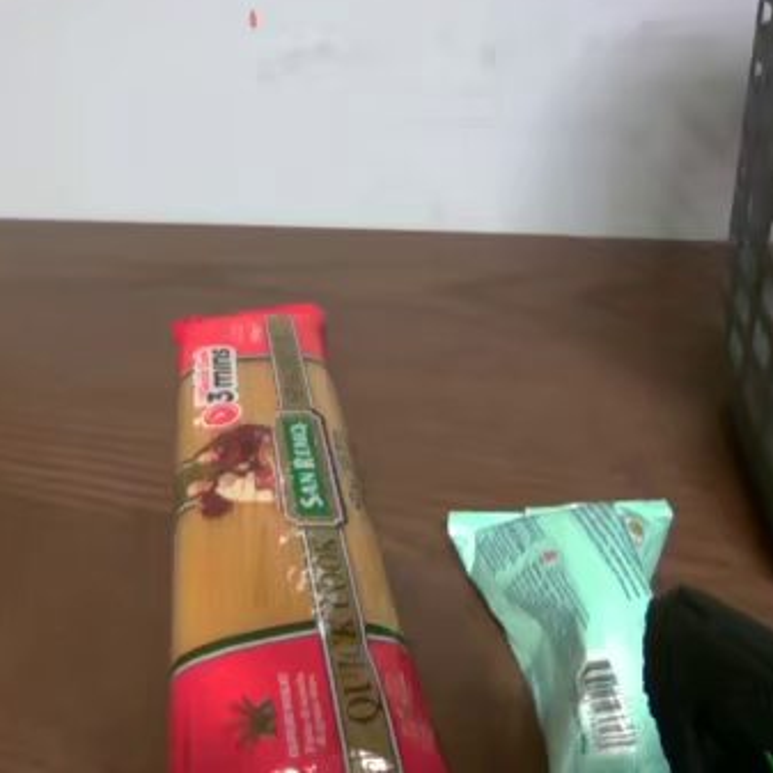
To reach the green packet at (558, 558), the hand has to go right.
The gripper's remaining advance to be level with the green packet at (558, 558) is 0.13 meters.
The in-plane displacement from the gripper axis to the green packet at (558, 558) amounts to 0.10 meters right and 0.10 meters down.
